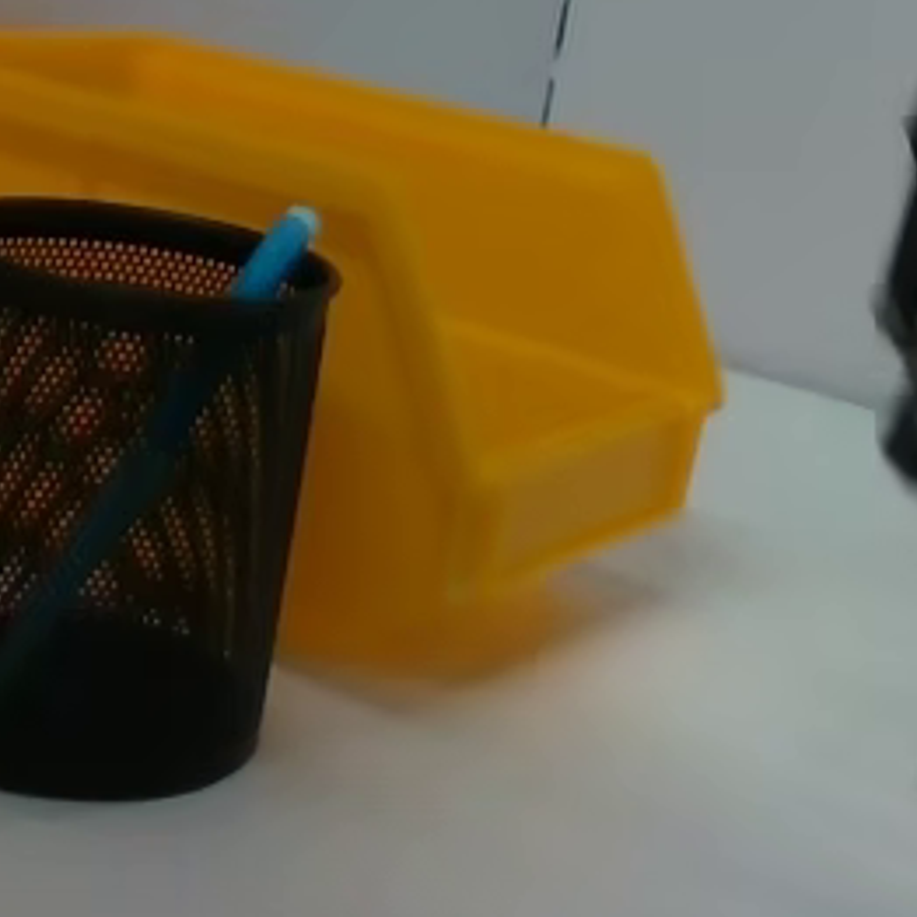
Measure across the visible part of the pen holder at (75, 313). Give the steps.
True span ~ 12.8 cm
Edges: (68, 795), (141, 211)
Span in pixels = sqrt((141 - 68)**2 + (795 - 211)**2) = 589 px
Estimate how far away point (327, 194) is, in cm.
47.6
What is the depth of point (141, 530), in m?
0.413
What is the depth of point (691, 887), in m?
0.431
